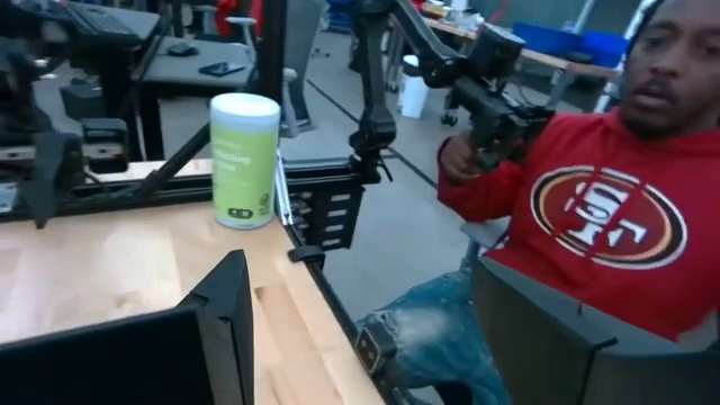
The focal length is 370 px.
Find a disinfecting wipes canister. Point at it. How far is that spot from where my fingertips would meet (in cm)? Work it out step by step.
Where the fingertips would meet: at (396, 269), depth ≈ 11.0 cm
Disinfecting wipes canister: at (243, 113), depth ≈ 55.4 cm
Forward = object depth − fingertip depth = 55.4 − 11.0 = 44.4 cm
Right of the fingertips ≈ -19.2 cm
Down from the fingertips ≈ -16.1 cm
Straight-line distance = √(forward² + right² + down²) = √(44.4² + (-19.2)² + (-16.1)²) = 51.0 cm
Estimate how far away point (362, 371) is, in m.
0.456
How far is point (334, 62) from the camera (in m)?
6.113
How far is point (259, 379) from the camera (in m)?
0.060
